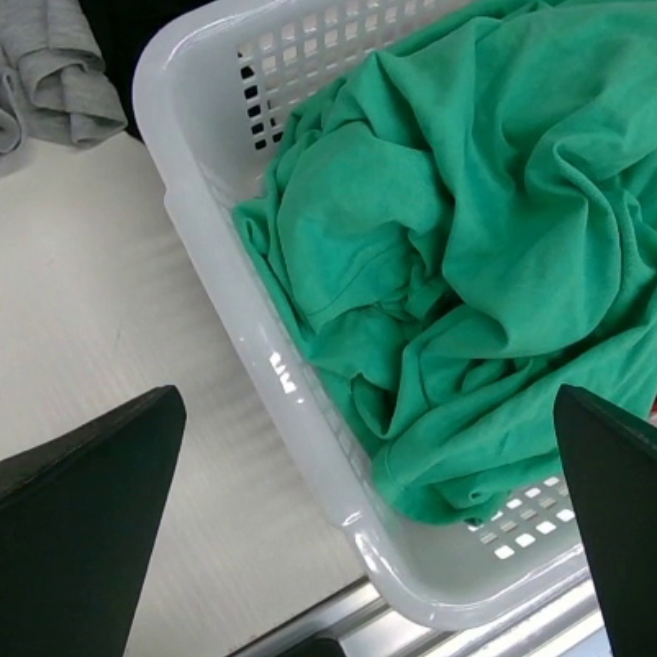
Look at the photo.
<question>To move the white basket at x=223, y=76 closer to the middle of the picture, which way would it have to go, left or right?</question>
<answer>right</answer>
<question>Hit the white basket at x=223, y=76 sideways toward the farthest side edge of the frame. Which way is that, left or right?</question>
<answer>right</answer>
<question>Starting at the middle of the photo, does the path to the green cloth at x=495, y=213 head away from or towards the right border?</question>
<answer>towards</answer>
